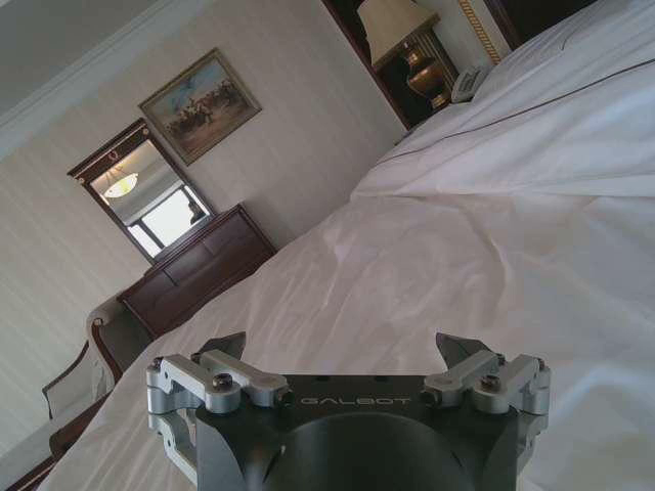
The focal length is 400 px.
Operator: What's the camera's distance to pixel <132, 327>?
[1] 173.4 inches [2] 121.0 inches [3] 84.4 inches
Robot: [2]
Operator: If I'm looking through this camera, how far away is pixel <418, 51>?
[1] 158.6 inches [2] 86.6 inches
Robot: [2]
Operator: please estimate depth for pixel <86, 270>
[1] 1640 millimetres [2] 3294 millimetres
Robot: [2]
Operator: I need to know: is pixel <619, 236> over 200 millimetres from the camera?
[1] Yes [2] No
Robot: [1]
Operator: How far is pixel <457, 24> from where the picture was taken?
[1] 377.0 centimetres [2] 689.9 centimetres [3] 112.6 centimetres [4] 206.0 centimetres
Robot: [4]
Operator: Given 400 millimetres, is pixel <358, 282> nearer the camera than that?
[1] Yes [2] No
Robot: [2]
